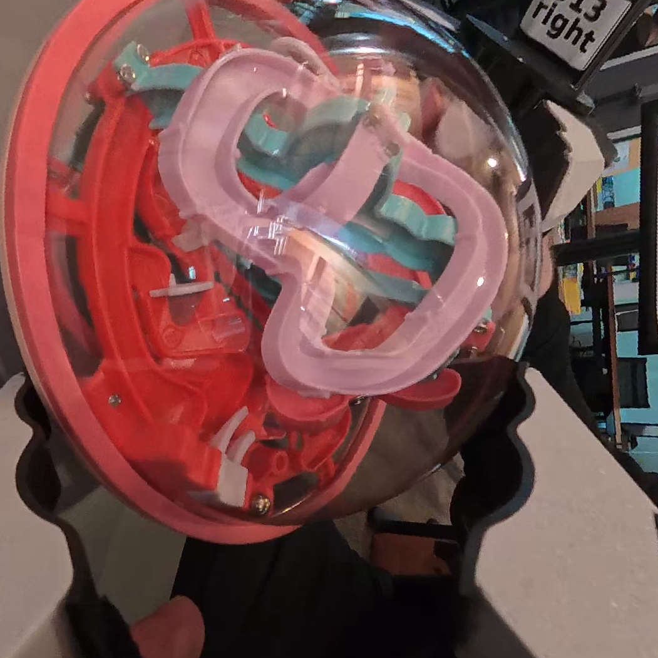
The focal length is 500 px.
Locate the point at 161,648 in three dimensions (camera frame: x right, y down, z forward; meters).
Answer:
(-0.046, 0.087, 0.120)

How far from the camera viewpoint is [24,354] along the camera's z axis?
0.096m

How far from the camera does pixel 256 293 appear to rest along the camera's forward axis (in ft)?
0.356

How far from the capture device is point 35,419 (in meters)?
0.103

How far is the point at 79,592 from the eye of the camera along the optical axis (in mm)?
61

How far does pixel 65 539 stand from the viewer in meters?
0.068

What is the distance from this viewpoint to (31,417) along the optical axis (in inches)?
3.98

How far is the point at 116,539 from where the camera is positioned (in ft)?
0.652

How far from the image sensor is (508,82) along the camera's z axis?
0.829 feet

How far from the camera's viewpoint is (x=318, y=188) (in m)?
0.111

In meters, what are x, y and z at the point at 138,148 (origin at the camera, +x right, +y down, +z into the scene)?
(-0.041, -0.036, 0.108)
